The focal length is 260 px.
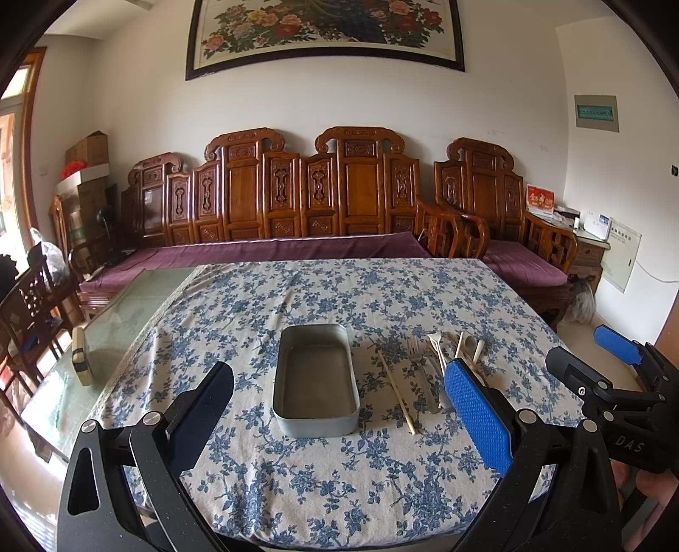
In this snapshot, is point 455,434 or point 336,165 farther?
point 336,165

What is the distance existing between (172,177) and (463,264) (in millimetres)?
1764

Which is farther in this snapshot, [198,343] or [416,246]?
[416,246]

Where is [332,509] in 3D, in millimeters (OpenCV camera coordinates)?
(-8, 273, 238)

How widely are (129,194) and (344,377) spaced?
200.0 cm

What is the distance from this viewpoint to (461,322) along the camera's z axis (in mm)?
574

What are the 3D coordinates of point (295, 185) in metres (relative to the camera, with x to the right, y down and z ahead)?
(-0.252, -0.598, 1.415)

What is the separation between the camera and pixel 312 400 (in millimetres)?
398

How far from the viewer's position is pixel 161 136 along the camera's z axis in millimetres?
1260

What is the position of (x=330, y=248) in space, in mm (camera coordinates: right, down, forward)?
(-41, -201, 1285)

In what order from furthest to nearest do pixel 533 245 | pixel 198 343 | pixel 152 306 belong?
pixel 533 245 → pixel 152 306 → pixel 198 343

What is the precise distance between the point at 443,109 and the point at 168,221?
193.3 centimetres

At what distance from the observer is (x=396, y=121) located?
1313 millimetres

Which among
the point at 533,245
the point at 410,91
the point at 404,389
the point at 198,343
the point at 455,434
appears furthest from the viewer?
the point at 533,245

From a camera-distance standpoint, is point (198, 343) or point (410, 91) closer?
point (198, 343)

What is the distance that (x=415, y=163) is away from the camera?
137.8cm

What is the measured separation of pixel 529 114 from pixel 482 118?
0.470 m

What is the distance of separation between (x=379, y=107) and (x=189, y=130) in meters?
1.219

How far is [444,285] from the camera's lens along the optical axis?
2.402 ft

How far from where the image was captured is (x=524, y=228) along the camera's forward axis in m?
1.420

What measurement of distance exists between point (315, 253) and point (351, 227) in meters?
0.358

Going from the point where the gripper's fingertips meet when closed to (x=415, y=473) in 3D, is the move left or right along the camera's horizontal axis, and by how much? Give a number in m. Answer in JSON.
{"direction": "right", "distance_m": 0.103}

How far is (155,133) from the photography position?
1.242m

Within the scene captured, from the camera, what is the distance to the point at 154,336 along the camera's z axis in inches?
19.95

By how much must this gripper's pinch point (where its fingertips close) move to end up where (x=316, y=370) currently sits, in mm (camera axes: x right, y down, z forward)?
(-41, 113, 327)

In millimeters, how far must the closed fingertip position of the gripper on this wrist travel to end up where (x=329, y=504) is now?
262

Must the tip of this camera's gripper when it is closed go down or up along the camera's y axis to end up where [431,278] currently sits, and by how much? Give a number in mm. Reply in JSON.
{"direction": "up", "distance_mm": 67}
